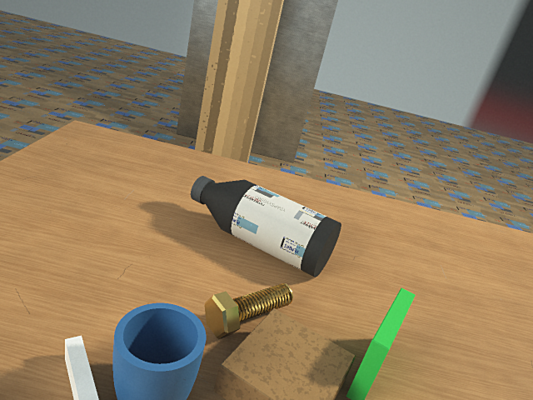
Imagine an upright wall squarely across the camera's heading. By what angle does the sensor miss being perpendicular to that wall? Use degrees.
63 deg.
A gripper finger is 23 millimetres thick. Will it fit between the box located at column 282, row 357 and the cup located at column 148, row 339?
Nope.
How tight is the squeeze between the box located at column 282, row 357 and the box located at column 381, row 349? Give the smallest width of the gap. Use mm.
6 millimetres.
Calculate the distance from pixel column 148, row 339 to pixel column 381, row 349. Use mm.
156 millimetres.
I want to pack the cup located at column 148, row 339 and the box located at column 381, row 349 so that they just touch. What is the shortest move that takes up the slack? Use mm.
112 millimetres.
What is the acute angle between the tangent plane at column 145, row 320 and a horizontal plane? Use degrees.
89 deg.
